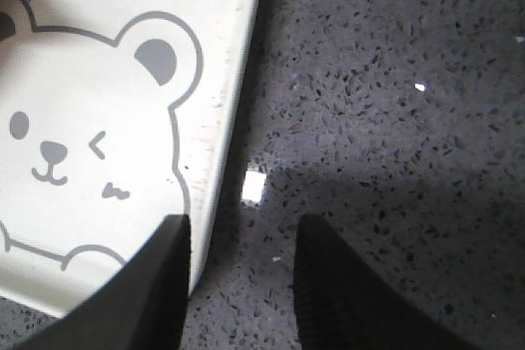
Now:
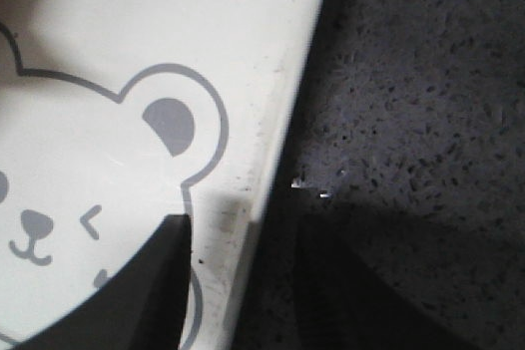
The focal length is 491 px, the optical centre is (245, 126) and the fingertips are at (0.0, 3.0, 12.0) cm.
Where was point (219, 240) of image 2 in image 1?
[200, 148]
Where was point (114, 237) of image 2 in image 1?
[117, 156]
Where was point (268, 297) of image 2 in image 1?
[241, 192]
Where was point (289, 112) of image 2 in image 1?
[250, 41]
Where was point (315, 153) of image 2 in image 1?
[273, 73]
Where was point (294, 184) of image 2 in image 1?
[257, 102]
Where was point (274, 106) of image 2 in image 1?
[238, 36]
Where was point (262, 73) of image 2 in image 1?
[227, 12]
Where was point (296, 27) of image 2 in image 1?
out of view
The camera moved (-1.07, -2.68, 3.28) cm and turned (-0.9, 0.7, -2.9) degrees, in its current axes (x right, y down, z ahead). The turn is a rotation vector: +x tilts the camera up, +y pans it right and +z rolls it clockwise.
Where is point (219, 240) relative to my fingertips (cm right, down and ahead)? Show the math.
Same point in image 1: (200, 148)
Lens distortion: small
Without the rotation = (200, 148) rotated by (0.9, -0.7, 2.9) degrees = (193, 138)
Disparity in y = 138 - 240 = -102 px
Pixels from centre = 138 - 126 = 12 px
Depth = (focal length * move down - pixels from centre * move ahead) / disparity = (491 * (-2.68) - 12 * 3.28) / (-102) = (-1315.88 - 39.36) / (-102) = -1355.24 / (-102) = 13.3 cm
Right of the camera = (x - centre x) * depth / focal length = (219 - 245) * 13.3 / 491 = -0.7 cm
Down from the camera = (y - centre y) * depth / focal length = (240 - 126) * 13.3 / 491 = 3.1 cm
Offset = (right, down, depth) - fingertips = (-0.7, 3.1, 13.3) - (0.0, 3.0, 12.0) = (-0.7, 0.1, 1.3) cm
Between the fingers? maybe
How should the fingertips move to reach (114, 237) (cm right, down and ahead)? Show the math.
Same point in image 1: (117, 156)
Lens distortion: small
Without the rotation = (117, 156) rotated by (0.9, -0.7, 2.9) degrees = (110, 142)
Disparity in y = 142 - 237 = -95 px
Pixels from centre = 142 - 126 = 16 px
Depth = (focal length * move down - pixels from centre * move ahead) / disparity = (491 * (-2.68) - 16 * 3.28) / (-95) = (-1315.88 - 52.48) / (-95) = -1368.36 / (-95) = 14.4 cm
Right of the camera = (x - centre x) * depth / focal length = (114 - 245) * 14.4 / 491 = -3.8 cm
Down from the camera = (y - centre y) * depth / focal length = (237 - 126) * 14.4 / 491 = 3.3 cm
Offset = (right, down, depth) - fingertips = (-3.8, 3.3, 14.4) - (0.0, 3.0, 12.0) = (-3.8, 0.3, 2.4) cm
Between the fingers? no
